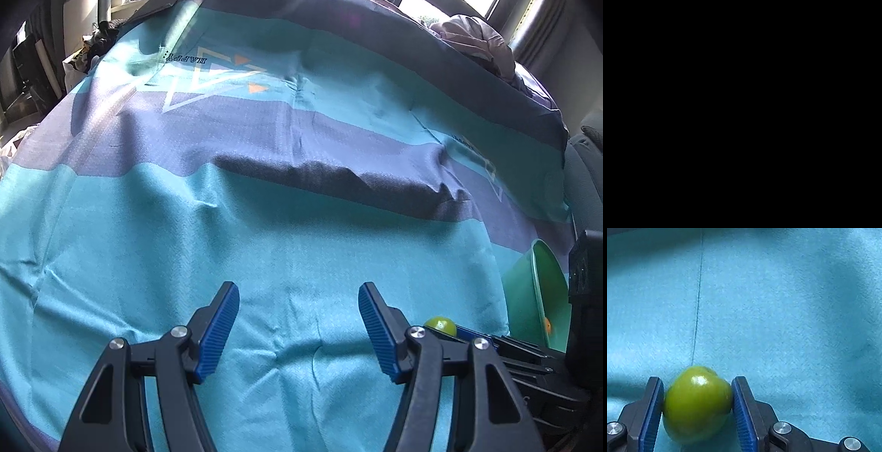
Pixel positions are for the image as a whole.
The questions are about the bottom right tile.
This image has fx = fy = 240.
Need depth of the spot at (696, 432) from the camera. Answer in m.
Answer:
0.106 m.
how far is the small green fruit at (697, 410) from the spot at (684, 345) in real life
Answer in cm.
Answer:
5.2 cm.
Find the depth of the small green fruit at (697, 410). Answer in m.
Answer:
0.104 m.
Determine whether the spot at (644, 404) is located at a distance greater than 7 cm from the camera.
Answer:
Yes.
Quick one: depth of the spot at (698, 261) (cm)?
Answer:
15.7 cm.
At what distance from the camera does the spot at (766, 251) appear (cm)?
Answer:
15.0 cm.
